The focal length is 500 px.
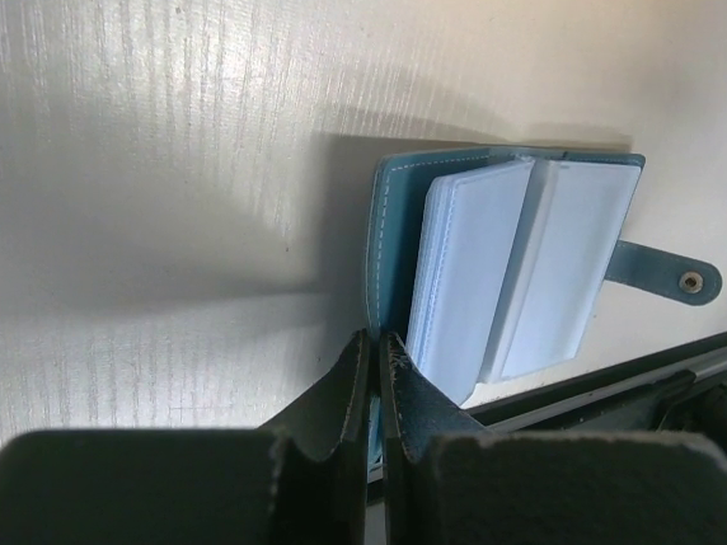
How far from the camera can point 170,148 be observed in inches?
4.43

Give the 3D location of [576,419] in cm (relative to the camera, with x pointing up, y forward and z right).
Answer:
(-9.4, 31.0, 13.6)

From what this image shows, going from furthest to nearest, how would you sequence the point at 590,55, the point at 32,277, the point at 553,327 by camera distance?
the point at 553,327, the point at 590,55, the point at 32,277

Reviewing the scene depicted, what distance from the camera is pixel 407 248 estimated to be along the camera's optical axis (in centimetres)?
13.7

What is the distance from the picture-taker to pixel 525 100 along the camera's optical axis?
16.8 cm

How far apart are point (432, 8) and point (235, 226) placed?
0.258ft

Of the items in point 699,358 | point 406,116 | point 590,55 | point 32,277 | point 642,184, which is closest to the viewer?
point 32,277

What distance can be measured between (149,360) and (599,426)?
303mm

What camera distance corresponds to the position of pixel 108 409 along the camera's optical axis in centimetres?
13.1

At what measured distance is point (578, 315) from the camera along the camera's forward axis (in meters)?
0.218

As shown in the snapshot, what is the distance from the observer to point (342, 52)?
0.125 meters

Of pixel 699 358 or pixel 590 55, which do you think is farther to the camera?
pixel 699 358

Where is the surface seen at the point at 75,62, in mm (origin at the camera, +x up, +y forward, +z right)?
(40, 97, -55)

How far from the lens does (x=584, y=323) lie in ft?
0.734

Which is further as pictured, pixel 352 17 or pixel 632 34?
pixel 632 34

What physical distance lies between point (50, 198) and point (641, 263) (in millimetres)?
219

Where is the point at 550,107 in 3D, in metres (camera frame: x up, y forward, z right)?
(0.059, 0.176, 0.067)

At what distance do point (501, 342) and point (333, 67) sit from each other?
0.116 meters

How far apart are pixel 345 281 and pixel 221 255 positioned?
42 millimetres

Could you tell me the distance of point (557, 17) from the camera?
160 millimetres

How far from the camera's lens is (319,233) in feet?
0.473

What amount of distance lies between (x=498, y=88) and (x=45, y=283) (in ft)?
0.451
